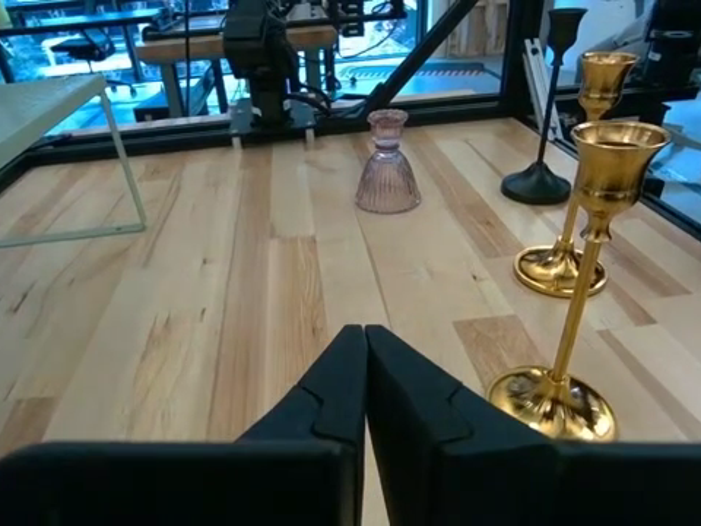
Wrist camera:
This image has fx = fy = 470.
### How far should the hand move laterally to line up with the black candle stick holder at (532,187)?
21 centimetres to the right, more or less.

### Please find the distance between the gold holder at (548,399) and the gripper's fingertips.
The fingertips are 20 centimetres from the gold holder at (548,399).

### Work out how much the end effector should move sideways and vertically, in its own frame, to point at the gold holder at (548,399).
To line the gripper up with the gold holder at (548,399) in its own frame, it should move 11 centimetres to the right and 10 centimetres down.

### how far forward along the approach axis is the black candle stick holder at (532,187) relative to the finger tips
Around 39 centimetres to go.

